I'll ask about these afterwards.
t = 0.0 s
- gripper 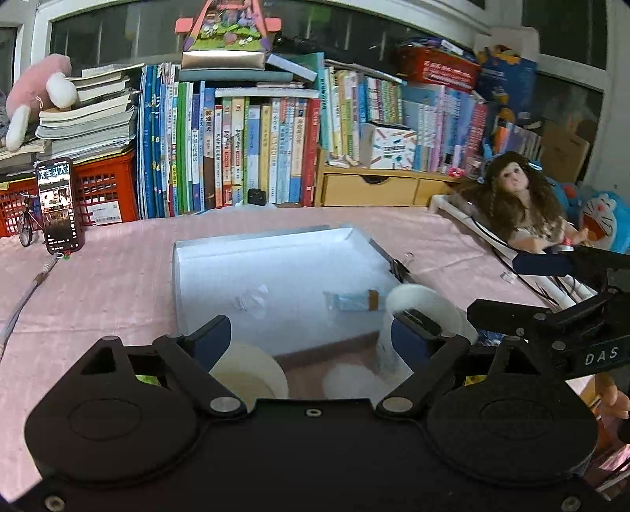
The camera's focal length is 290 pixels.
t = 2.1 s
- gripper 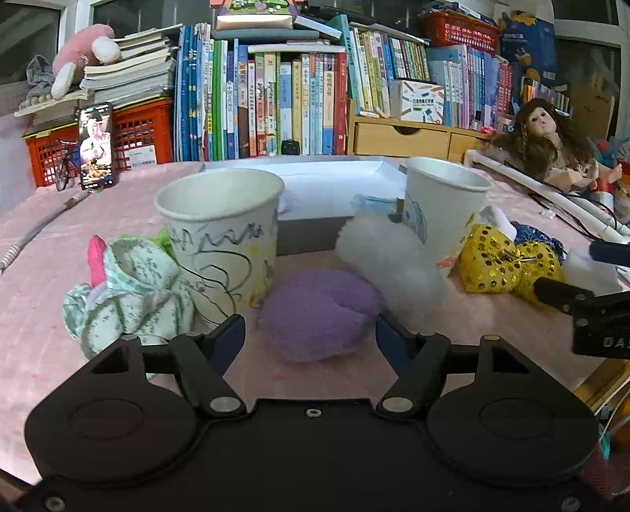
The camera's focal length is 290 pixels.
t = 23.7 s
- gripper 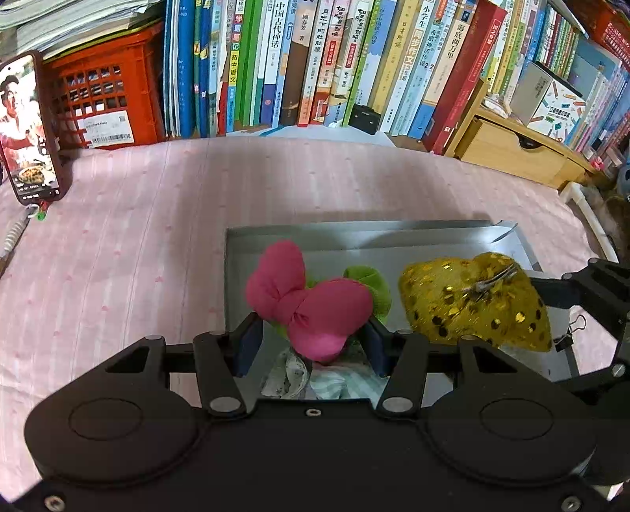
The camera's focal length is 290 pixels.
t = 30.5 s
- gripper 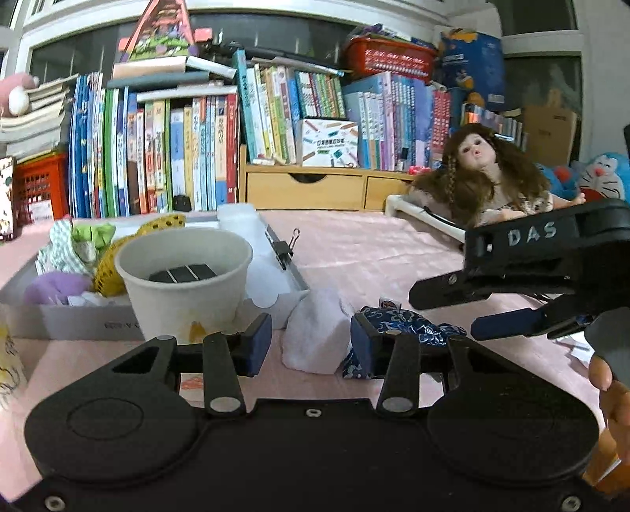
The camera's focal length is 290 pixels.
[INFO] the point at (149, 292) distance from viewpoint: 11.3 cm.
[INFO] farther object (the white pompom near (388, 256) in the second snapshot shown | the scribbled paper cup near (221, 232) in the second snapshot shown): The white pompom.
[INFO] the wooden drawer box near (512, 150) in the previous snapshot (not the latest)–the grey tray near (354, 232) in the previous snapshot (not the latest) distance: 31.0 cm.
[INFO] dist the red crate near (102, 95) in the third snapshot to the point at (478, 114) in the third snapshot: 43.6 cm.
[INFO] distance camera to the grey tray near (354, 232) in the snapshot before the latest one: 22.6 cm.
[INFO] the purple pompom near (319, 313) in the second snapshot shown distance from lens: 15.3 cm.
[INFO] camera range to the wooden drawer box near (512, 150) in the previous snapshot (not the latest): 33.9 cm.
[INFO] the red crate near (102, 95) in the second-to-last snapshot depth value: 20.7 cm.
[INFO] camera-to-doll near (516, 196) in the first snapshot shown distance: 49.3 cm.
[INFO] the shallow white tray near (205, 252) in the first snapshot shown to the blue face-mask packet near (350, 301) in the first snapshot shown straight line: 21.7 cm.
